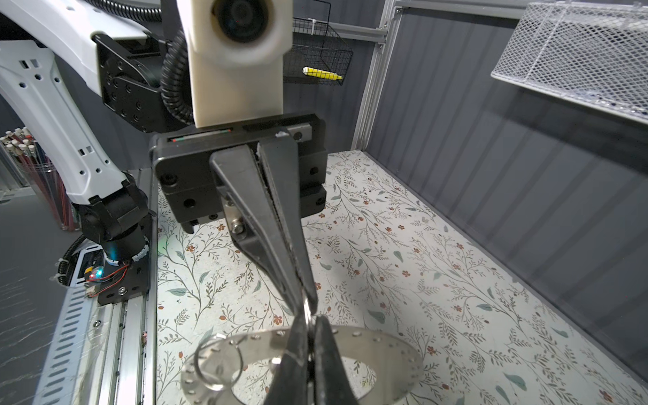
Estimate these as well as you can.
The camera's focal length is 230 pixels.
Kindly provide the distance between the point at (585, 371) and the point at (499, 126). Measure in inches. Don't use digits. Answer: Eighteen inches.
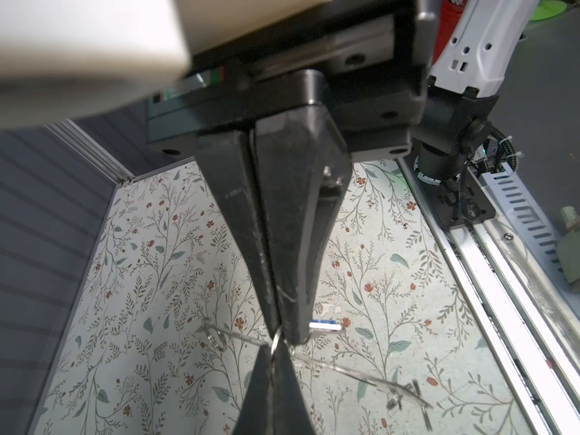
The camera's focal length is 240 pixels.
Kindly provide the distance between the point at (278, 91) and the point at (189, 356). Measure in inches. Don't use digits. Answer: Seventeen inches.
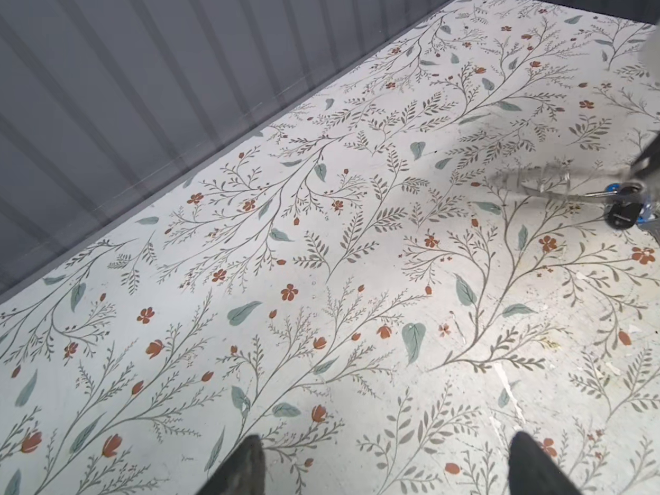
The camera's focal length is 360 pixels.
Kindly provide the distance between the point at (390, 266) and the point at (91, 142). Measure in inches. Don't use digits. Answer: Fifteen inches.
